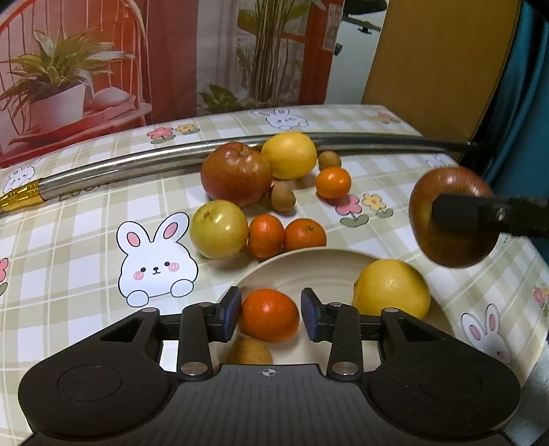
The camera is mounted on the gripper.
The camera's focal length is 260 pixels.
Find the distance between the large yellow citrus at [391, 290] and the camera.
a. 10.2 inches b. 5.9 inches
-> b
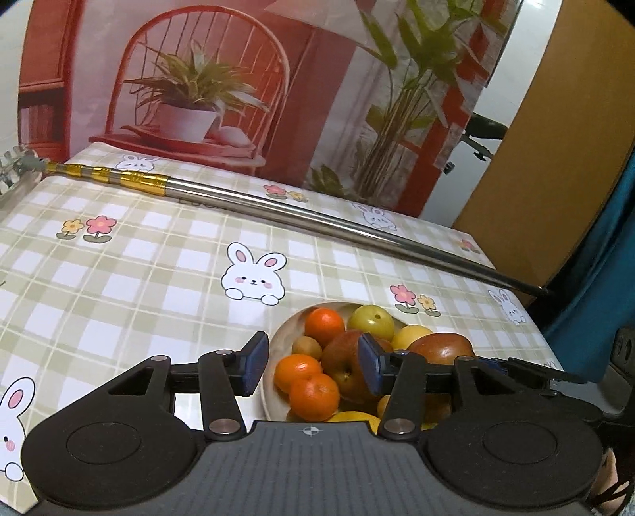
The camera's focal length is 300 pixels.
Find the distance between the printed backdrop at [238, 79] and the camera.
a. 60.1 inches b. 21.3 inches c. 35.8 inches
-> b
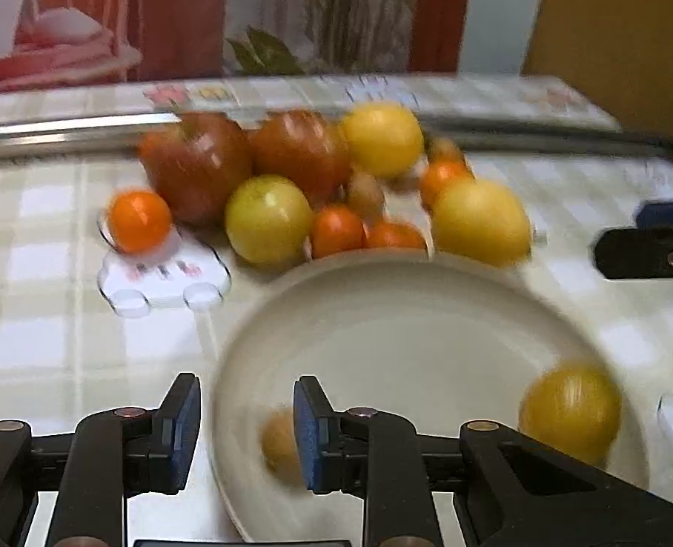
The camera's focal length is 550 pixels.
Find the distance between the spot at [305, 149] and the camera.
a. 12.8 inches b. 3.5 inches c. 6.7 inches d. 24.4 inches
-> a
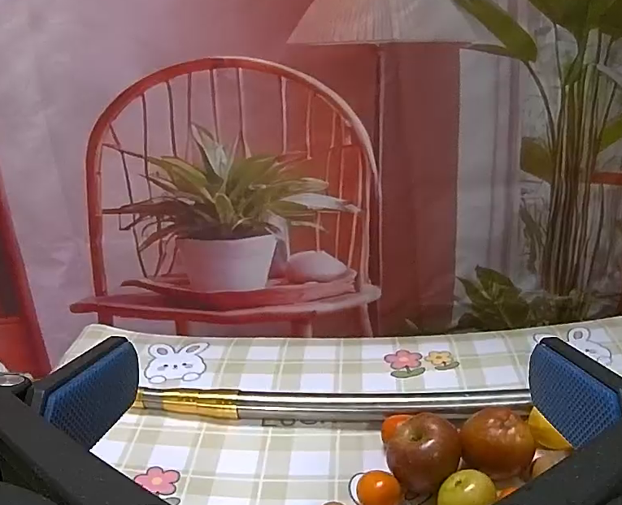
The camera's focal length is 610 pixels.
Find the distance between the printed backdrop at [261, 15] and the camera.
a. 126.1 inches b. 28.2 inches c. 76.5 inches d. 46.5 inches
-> b
